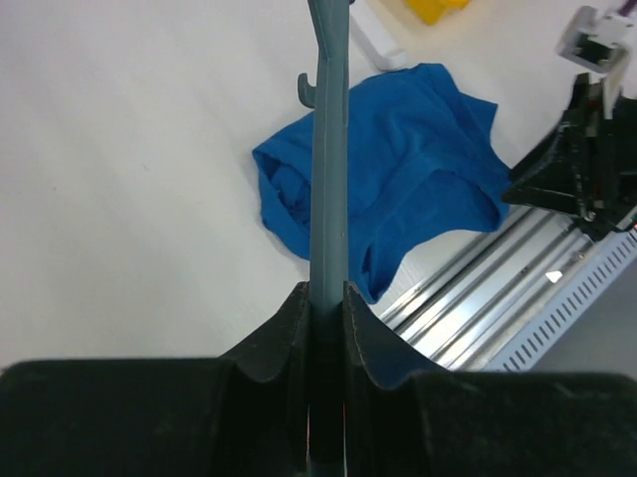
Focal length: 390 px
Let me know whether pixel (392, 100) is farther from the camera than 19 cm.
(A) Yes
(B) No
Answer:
(A)
